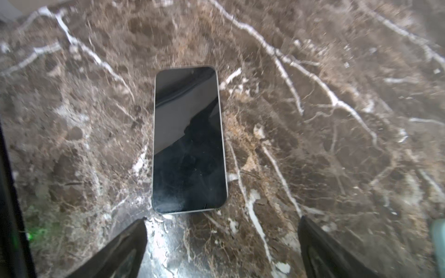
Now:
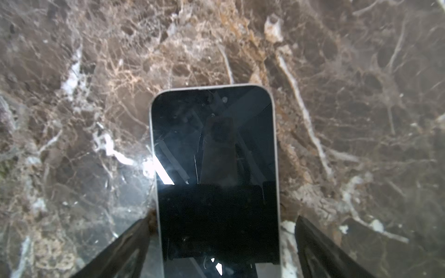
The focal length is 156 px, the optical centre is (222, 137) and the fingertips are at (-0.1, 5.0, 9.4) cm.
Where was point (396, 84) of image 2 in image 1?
[338, 161]
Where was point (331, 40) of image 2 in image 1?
[293, 136]
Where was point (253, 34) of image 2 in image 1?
[247, 134]
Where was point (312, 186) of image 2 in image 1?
[294, 233]
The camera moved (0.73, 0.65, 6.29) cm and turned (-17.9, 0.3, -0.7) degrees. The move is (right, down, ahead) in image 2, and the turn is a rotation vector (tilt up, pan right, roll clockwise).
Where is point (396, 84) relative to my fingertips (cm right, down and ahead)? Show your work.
In image 1: (338, 161)
Lens distortion: small
Corrected for the turn = (338, 161) rotated by (17.9, -0.3, 0.7) degrees = (337, 113)
Disparity in x = 337 - 396 = -59 px
Pixels from centre = 337 - 222 = 115 px
Depth = (focal length · move right - pixels from centre · move ahead) / disparity = (156 · 0.73 - 115 · 6.29) / (-59) = (113.88 - 723.35) / (-59) = -609.47 / (-59) = 10.3 cm
Right of the camera ≈ 11.5 cm
Down from the camera ≈ -3.3 cm
From the fingertips = (right, down, depth) - fingertips = (11.5, -3.3, 10.3) - (-0.1, 5.0, 9.4) = (11.6, -8.3, 0.9) cm
Between the fingers? no
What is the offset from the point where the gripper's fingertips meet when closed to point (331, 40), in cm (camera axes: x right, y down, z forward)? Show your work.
In image 1: (293, 136)
Lens distortion: small, but non-square pixels can throw off triangulation
Depth ≈ 10.1 cm
Right of the camera ≈ 7.1 cm
Down from the camera ≈ -5.9 cm
From the fingertips = (right, down, depth) - fingertips = (7.1, -5.9, 10.1) - (-0.1, 5.0, 9.4) = (7.2, -10.9, 0.7) cm
Between the fingers? no
